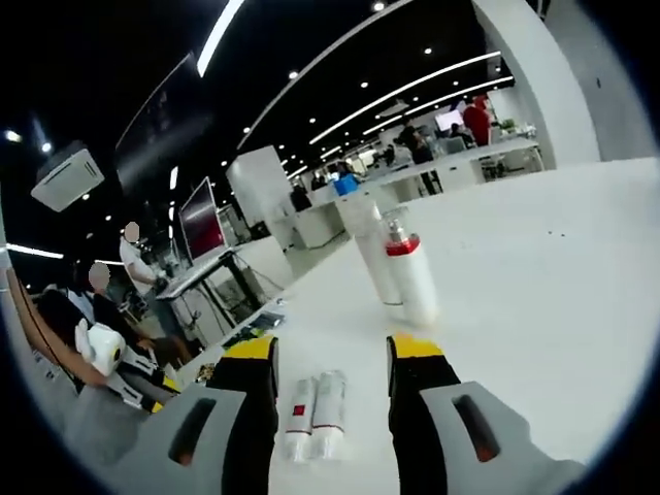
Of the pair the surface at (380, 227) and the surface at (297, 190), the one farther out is the surface at (297, 190).
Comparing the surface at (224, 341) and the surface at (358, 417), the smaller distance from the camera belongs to the surface at (358, 417).
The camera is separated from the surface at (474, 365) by 172 mm.
